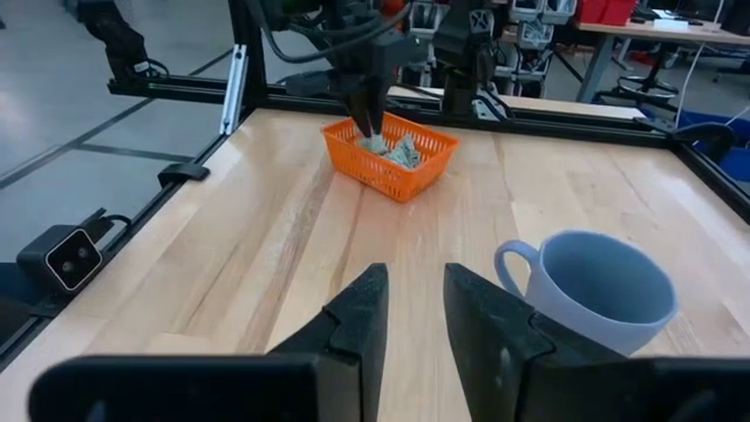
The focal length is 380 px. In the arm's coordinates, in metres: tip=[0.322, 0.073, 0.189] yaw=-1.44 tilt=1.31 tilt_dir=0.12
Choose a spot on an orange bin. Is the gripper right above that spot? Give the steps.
Orange bin: pixel (400, 181)
Where the gripper would land: below the image
Gap right in the image ≈ 0.021 m
Gap up in the image ≈ 0.312 m
Image right, in the arm's axes = (cos(yaw), sin(yaw)) = (cos(-1.44), sin(-1.44)) = (0.130, -0.991)
Image up, in the arm's axes = (-sin(yaw), cos(yaw)) = (0.991, 0.130)
Move = gap right × image right + gap up × image up = 0.021 × (0.130, -0.991) + 0.312 × (0.991, 0.130) = (0.312, 0.020) m
New position = tip + move = (0.322, 0.073) + (0.312, 0.020) = (0.634, 0.093) m
Length of the move = √(0.312² + 0.020²) = 0.313 m
Lined up (within 0.02 m)? 0.313 ≥ 0.02, so no
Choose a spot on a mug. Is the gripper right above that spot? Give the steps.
Mug: pixel (600, 287)
Where the gripper would land: below the image
Gap right in the image ≈ 0.166 m
Gap up in the image ≈ 0.126 m
Image right, in the arm's axes = (cos(yaw), sin(yaw)) = (cos(-1.44), sin(-1.44)) = (0.130, -0.991)
Image up, in the arm's axes = (-sin(yaw), cos(yaw)) = (0.991, 0.130)
Move = gap right × image right + gap up × image up = 0.166 × (0.130, -0.991) + 0.126 × (0.991, 0.130) = (0.146, -0.148) m
New position = tip + move = (0.322, 0.073) + (0.146, -0.148) = (0.468, -0.075) m
Length of the move = √(0.146² + (-0.148)²) = 0.208 m
Lined up (within 0.02 m)? 0.208 ≥ 0.02, so no
